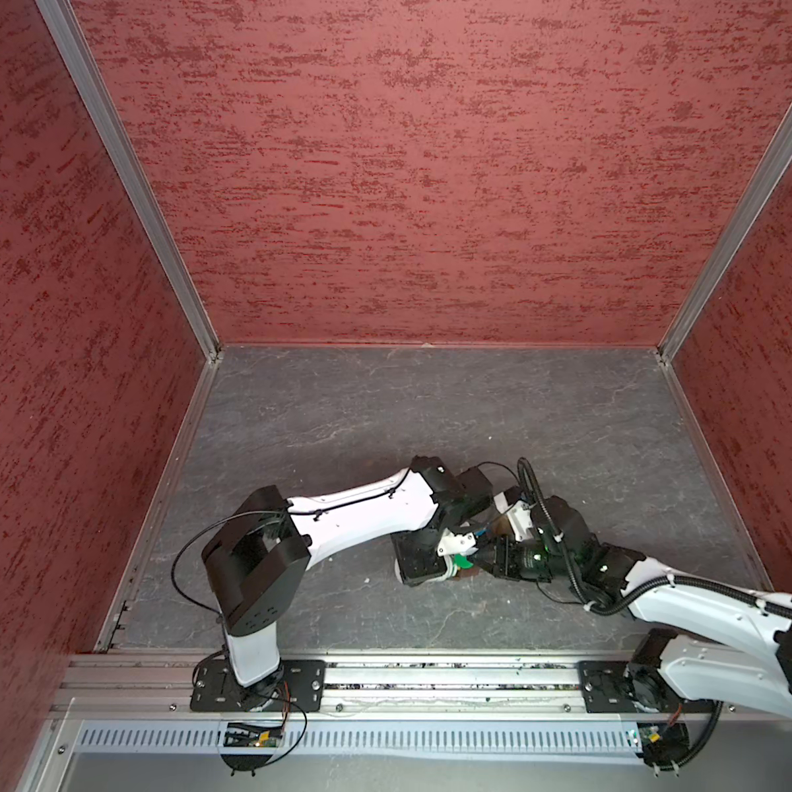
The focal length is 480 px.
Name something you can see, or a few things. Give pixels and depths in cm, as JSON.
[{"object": "white slotted cable duct", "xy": [191, 740], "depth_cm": 72.1}]
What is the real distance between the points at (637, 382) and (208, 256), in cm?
105.6
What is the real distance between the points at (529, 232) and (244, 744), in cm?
104.9
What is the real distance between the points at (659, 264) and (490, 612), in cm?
82.7
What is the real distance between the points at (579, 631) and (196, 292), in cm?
109.1
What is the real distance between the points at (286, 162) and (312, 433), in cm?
55.3
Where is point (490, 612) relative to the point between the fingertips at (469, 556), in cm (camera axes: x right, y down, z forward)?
3.7, 10.3, 1.3
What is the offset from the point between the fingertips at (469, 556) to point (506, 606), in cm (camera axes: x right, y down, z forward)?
6.7, 9.5, 2.1
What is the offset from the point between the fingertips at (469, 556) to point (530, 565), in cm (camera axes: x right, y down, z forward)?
8.3, -2.0, -9.9
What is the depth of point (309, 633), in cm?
81.5
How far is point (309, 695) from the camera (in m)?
0.750
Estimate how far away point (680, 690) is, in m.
0.626
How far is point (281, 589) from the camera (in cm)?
46.6
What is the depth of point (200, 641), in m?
0.803
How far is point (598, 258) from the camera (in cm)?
106.1
